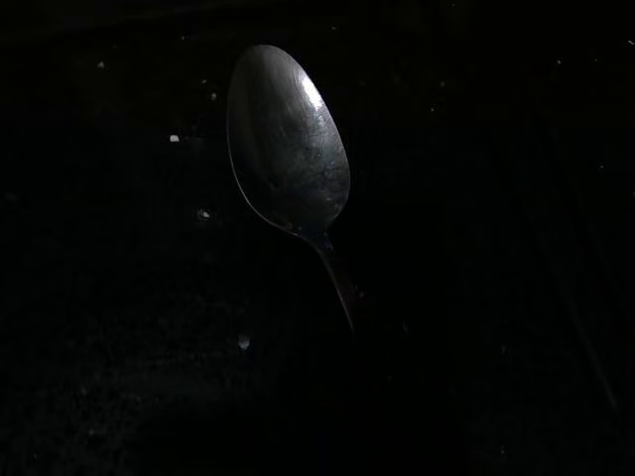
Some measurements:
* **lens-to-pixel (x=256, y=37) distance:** 0.184 metres.
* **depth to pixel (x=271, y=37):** 0.185 metres.
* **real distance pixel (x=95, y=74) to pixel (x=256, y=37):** 0.071 metres.
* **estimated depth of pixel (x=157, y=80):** 0.165 metres.
